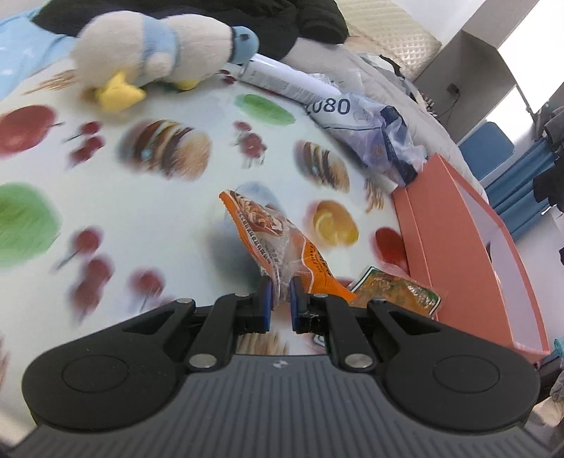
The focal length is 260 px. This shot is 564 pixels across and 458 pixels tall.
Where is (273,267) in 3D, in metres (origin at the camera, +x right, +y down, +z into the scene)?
(-0.005, 0.027, 0.149)

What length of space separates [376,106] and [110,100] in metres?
0.38

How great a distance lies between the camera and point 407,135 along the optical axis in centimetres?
40.5

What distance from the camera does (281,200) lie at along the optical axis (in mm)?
288

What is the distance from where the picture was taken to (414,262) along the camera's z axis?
0.33m

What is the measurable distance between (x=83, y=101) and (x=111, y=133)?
74 millimetres

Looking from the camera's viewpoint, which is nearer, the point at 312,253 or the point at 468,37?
the point at 312,253

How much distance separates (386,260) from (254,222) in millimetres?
227

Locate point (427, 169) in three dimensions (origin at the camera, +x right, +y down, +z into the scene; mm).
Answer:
(242, -86, 384)

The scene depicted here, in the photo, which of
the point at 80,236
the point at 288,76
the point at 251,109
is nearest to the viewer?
the point at 80,236

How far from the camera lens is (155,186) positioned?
215 millimetres

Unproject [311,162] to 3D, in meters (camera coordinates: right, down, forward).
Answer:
(0.042, -0.082, 0.363)

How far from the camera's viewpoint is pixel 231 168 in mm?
277

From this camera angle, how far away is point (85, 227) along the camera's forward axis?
15.7 centimetres

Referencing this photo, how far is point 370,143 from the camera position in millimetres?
392

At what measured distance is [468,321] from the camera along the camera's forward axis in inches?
8.41

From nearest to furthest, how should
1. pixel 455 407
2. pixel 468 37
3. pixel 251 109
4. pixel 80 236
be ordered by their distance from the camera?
pixel 455 407 < pixel 80 236 < pixel 251 109 < pixel 468 37

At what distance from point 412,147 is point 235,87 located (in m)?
0.31

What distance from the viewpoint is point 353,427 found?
3.8 centimetres

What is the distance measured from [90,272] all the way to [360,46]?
5.803 ft

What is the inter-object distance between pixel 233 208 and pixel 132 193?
0.10m

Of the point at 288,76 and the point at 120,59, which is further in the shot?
the point at 288,76

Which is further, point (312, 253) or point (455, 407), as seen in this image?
point (312, 253)
